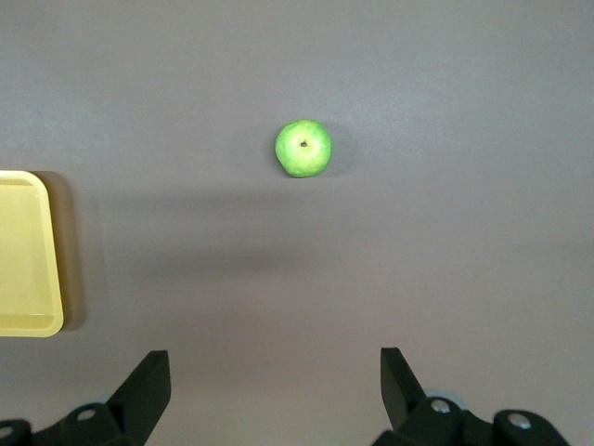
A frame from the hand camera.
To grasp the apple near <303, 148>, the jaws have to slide right.
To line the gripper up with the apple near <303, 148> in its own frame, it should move 1.9 centimetres right and 12.1 centimetres up.
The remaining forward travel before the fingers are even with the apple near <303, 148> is 30.8 centimetres.
